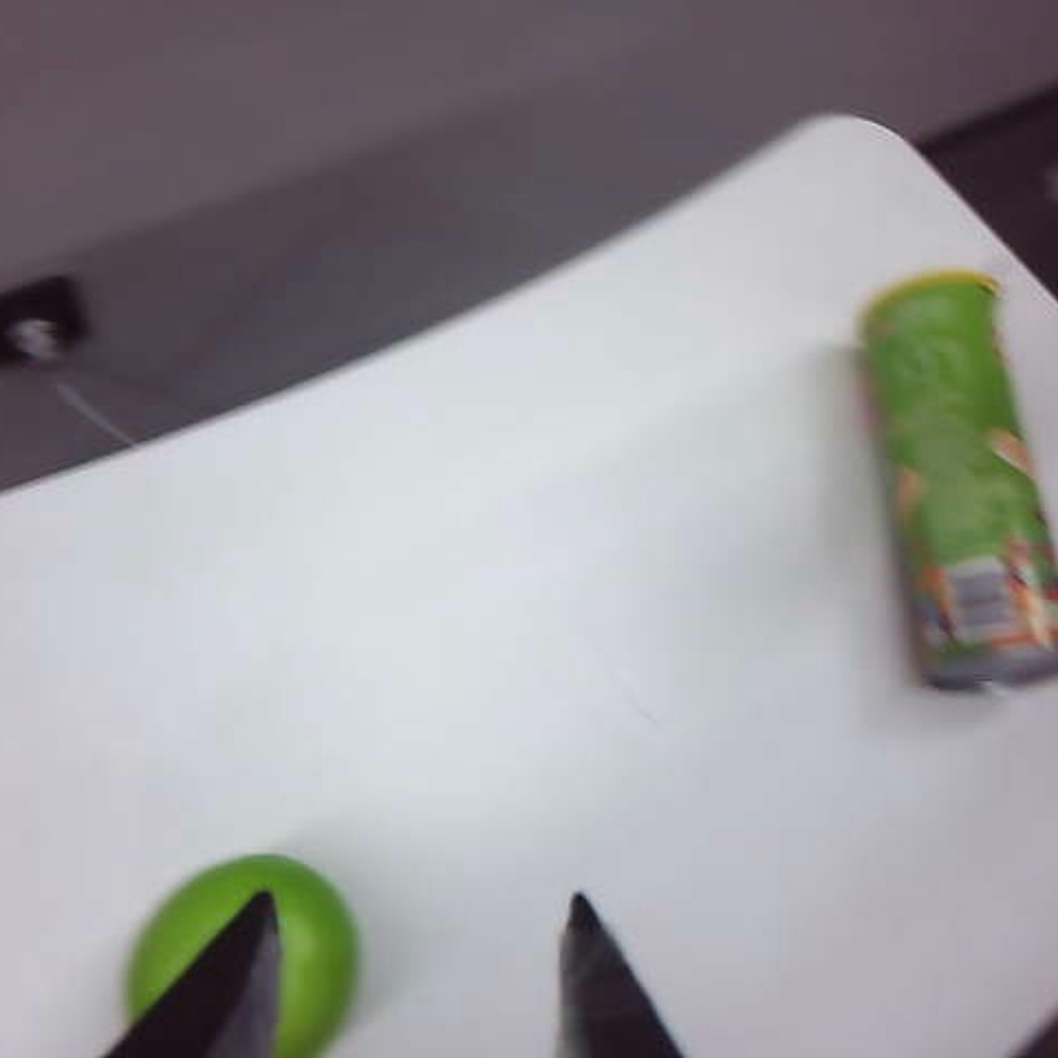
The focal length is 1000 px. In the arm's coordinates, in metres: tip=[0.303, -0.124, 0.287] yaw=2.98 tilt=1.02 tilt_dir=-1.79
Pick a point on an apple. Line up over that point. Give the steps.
Apple: at (314, 920)
Where the gripper would land: (402, 1054)
Error right in the picture ≈ -0.035 m
Error up in the picture ≈ 0.038 m
Picture right, in the arm's axes = (cos(yaw), sin(yaw)) = (cos(2.98), sin(2.98)) = (-0.987, 0.161)
Picture up, in the arm's axes = (-sin(yaw), cos(yaw)) = (-0.161, -0.987)
Move = error right × picture right + error up × picture up = -0.035 × (-0.987, 0.161) + 0.038 × (-0.161, -0.987) = (0.028, -0.043) m
Goal = tip + move = (0.303, -0.124) + (0.028, -0.043) = (0.331, -0.167) m
Length of the move = √(0.028² + (-0.043)²) = 0.051 m
Lined up before the move (within 0.02 m)? 0.051 ≥ 0.02, so no
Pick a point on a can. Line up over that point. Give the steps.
Can: at (990, 607)
Where the gripper would land: (402, 1054)
Error right in the picture ≈ 0.251 m
Error up in the picture ≈ 0.183 m
Picture right, in the arm's axes = (cos(yaw), sin(yaw)) = (cos(2.98), sin(2.98)) = (-0.987, 0.161)
Picture up, in the arm's axes = (-sin(yaw), cos(yaw)) = (-0.161, -0.987)
Move = error right × picture right + error up × picture up = 0.251 × (-0.987, 0.161) + 0.183 × (-0.161, -0.987) = (-0.277, -0.140) m
Goal = tip + move = (0.303, -0.124) + (-0.277, -0.140) = (0.026, -0.264) m
Length of the move = √((-0.277)² + (-0.140)²) = 0.310 m
Lined up before the move (within 0.02 m)? 0.310 ≥ 0.02, so no
